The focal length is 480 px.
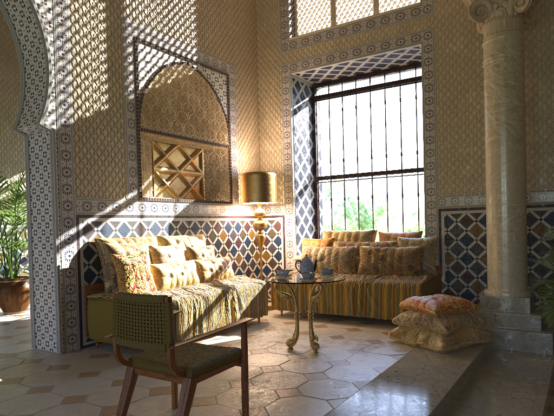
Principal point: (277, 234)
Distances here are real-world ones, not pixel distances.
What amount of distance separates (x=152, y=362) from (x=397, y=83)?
8.24 metres

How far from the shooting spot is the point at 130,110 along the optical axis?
305 inches

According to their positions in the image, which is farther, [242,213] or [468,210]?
[242,213]

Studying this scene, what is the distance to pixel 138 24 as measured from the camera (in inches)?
311

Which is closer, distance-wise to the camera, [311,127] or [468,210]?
[468,210]

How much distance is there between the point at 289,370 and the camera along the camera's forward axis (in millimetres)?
5641

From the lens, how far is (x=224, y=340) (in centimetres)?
720

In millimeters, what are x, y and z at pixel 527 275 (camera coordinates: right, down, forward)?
(3859, 625, 7372)

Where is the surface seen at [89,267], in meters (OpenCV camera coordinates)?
(-2.77, 0.49, 7.07)

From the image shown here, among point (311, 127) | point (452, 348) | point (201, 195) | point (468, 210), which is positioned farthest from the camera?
point (311, 127)

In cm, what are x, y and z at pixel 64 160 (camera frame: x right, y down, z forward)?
(-300, -104, 674)

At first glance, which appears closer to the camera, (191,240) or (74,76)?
(74,76)

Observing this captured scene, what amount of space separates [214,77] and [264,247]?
12.3 ft

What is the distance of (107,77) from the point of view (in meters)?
7.39

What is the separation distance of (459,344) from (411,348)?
0.61 meters

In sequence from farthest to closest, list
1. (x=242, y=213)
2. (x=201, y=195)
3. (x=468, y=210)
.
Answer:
1. (x=242, y=213)
2. (x=201, y=195)
3. (x=468, y=210)

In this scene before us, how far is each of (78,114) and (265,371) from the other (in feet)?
14.9

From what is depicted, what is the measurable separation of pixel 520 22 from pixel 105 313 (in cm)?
746

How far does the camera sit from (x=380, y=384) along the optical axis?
5.07 metres

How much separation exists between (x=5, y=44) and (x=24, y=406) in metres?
9.62

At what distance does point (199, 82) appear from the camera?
9.15 metres

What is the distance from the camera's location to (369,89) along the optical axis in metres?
10.3

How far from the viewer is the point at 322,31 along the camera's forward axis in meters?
9.86
